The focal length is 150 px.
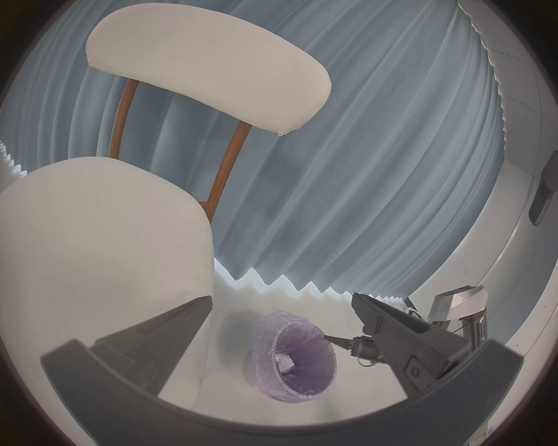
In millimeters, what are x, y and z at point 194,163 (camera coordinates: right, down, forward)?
(-282, -202, 440)

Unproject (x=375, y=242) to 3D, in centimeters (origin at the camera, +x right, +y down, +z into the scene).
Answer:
(52.8, 10.1, 73.5)

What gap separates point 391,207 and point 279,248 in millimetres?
613

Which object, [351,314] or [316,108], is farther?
[351,314]

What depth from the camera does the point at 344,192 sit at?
50.7cm

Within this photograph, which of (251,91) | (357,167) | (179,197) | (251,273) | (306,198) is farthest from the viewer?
(251,273)

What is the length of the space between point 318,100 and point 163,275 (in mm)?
294

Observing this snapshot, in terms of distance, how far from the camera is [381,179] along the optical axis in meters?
0.56

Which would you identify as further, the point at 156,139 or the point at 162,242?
the point at 156,139

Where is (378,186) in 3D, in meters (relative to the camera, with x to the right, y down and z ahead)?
(0.433, -0.162, 0.570)

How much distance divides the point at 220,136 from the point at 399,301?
2.40m

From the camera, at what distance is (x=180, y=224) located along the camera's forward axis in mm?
203

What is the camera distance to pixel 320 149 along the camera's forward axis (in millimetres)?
397

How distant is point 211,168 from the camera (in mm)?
450

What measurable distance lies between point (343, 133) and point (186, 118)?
19.56 inches

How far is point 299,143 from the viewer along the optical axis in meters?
0.42

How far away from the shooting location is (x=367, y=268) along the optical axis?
0.90m

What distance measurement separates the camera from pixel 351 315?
36.60 inches

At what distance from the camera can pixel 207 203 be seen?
359 millimetres

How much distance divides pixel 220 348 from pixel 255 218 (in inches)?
19.48

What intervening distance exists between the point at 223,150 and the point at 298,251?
47.9 cm

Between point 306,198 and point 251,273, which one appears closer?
point 306,198

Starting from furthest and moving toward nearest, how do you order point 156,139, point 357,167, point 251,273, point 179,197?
point 251,273 > point 357,167 > point 156,139 > point 179,197
